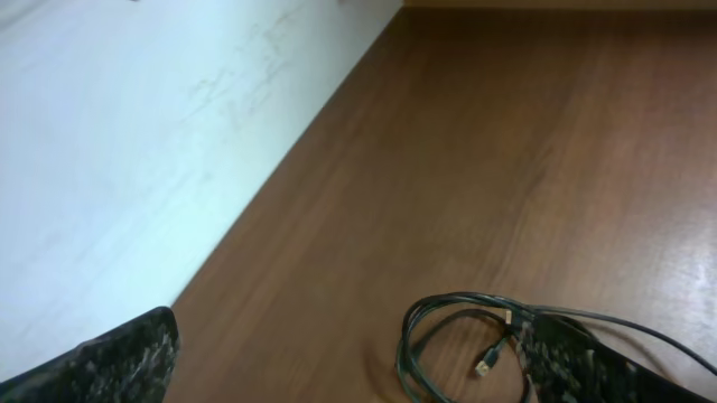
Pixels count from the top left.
Of the pair the point at 250,25 and the point at 391,354, the one farther out is the point at 250,25.
When the point at 112,125 and the point at 314,20 are compared by distance to the camera, the closer is the point at 112,125.
The real-world distance between the point at 36,244 and the point at 314,20 is approximately 52.5cm.
A straight line from the point at 391,354 to the point at 112,125 would be 42.1cm long.
